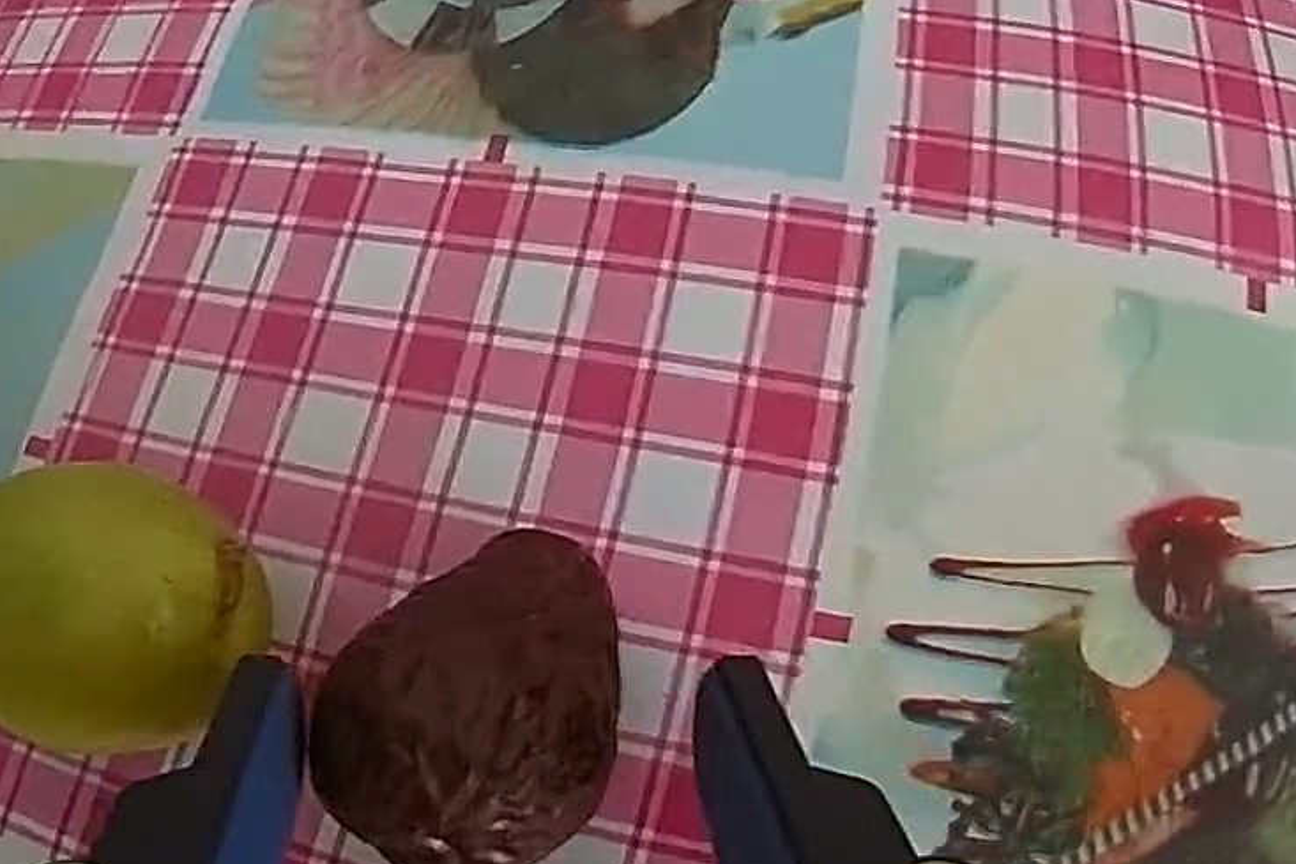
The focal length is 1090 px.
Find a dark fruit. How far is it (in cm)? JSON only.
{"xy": [469, 720], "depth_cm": 11.4}
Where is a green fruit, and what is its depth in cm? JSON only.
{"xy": [85, 608], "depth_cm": 12.5}
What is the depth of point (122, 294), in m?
0.183
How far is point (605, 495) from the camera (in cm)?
15.1
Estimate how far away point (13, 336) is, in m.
0.186
